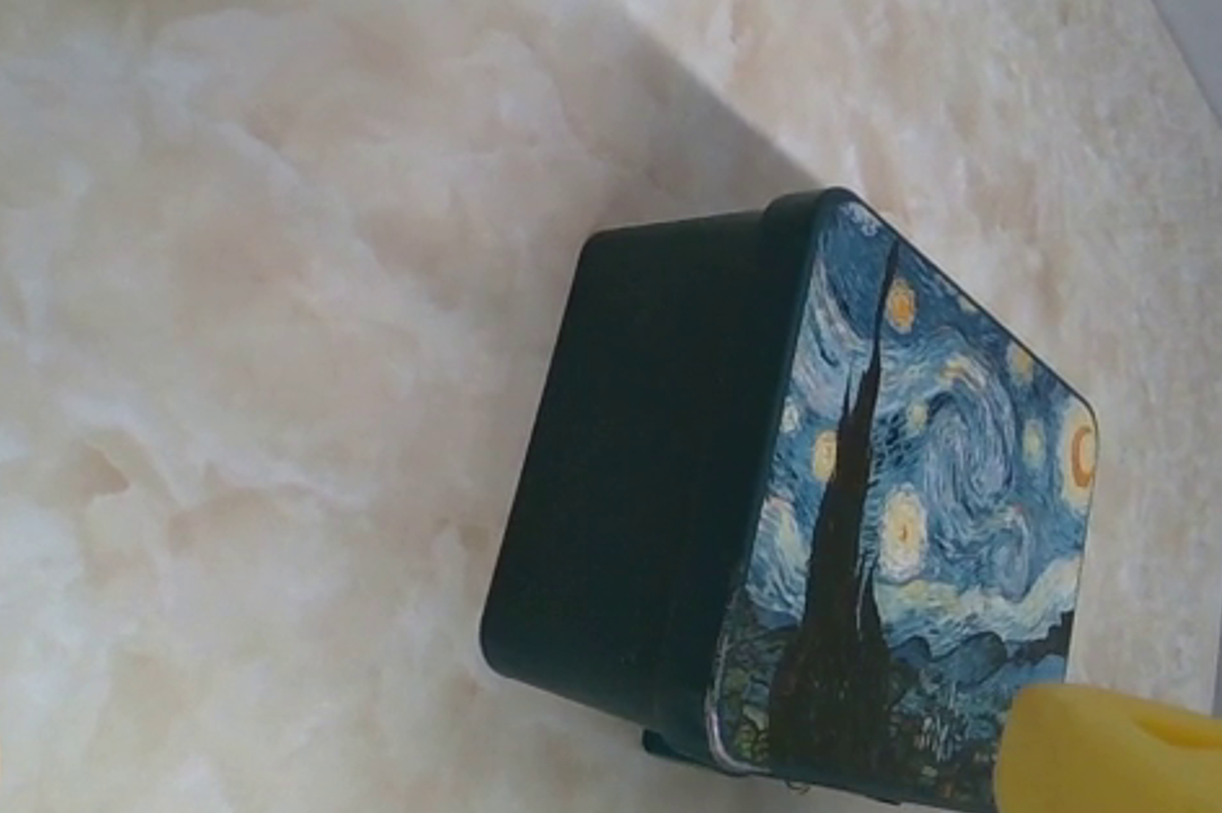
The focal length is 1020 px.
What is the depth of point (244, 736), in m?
0.215
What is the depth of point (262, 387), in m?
0.218
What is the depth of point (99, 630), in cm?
19.6
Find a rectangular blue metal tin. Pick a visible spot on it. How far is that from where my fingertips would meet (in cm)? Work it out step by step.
Where the fingertips would meet: pixel (496, 727), depth ~ 9.4 cm
Rectangular blue metal tin: pixel (915, 477), depth ~ 24.9 cm
Forward = object depth - fingertip depth = 24.9 - 9.4 = 15.5 cm
Right of the fingertips ~ 10.4 cm
Down from the fingertips ~ -0.4 cm
Total distance = sqrt(forward**2 + right**2 + down**2) = sqrt(15.5**2 + 10.4**2 + (-0.4)**2) = 18.7 cm
